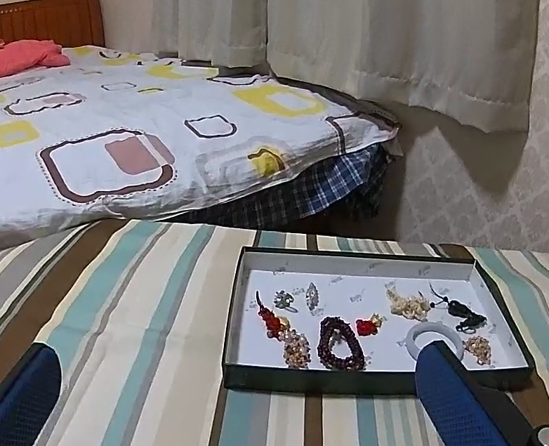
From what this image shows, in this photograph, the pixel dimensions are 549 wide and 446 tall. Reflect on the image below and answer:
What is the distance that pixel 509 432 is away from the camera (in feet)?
0.231

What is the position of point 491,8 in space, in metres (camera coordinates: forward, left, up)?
(0.793, -0.492, 0.475)

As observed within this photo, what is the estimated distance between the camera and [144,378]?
0.397 meters

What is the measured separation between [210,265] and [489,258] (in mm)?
460

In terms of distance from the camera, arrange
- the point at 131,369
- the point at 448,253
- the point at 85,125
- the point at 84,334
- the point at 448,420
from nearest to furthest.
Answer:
the point at 448,420 < the point at 131,369 < the point at 84,334 < the point at 448,253 < the point at 85,125

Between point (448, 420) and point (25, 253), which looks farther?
point (25, 253)

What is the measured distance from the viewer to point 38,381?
9.0 centimetres

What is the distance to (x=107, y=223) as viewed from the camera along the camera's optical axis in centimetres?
68.7

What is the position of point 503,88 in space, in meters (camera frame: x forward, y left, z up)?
(0.872, -0.536, 0.310)

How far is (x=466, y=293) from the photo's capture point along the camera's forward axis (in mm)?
554

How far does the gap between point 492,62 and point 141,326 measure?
2.935 feet

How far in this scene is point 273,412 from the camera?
1.236 feet

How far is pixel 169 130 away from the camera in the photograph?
0.958 meters

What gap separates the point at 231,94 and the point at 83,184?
0.625 meters

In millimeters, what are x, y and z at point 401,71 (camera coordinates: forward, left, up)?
(1078, -346, 404)

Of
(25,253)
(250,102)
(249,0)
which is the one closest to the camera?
(25,253)

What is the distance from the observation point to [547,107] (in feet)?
2.866

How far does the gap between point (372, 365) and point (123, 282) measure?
1.057 feet

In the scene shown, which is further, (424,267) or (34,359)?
(424,267)

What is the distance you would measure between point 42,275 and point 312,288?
1.194 ft

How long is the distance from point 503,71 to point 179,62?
1342 mm

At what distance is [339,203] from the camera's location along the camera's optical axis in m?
1.089

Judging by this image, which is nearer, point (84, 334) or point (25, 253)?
point (84, 334)
